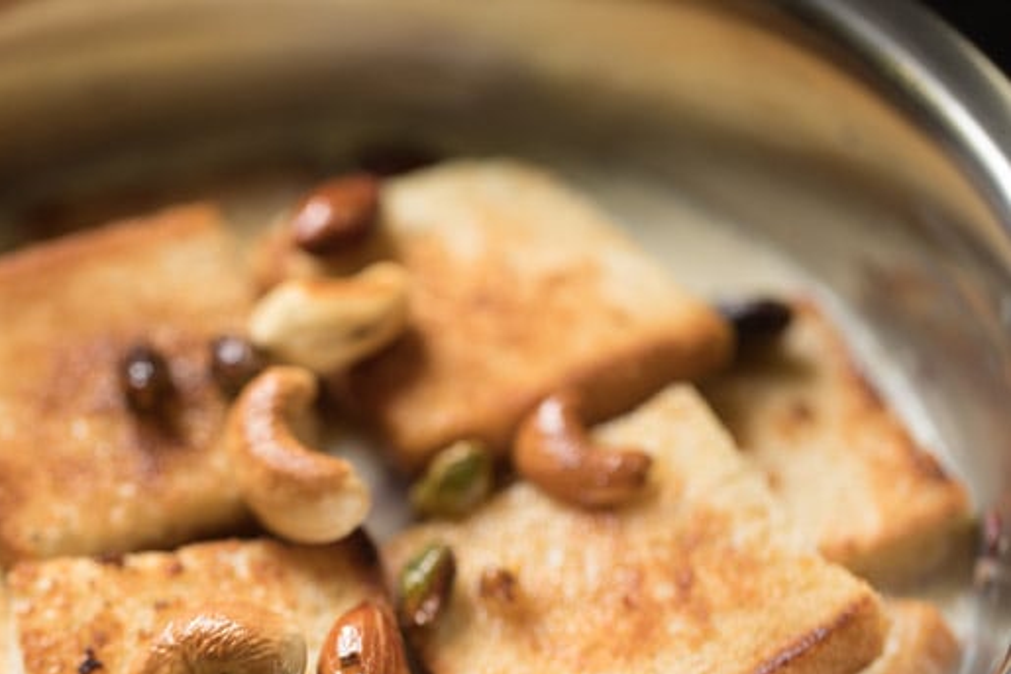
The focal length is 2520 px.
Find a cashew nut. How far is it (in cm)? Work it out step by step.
Location: (289, 462)
Edge pixels: (254, 380), (328, 541)
Size in the image = √((328 − 254)² + (541 − 380)²) = 177 px
Actual size ≈ 2.6 cm
Depth = focal length × actual size / size in the image = 2520 × 2.6 / 177 = 37.0 cm
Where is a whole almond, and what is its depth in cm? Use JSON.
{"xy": [364, 673], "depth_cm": 34.8}
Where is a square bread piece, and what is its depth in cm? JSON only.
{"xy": [637, 629], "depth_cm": 37.2}
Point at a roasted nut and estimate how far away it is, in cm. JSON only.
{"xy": [216, 659], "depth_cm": 34.3}
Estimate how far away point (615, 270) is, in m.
0.422
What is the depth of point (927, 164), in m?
0.407
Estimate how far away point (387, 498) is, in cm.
40.7
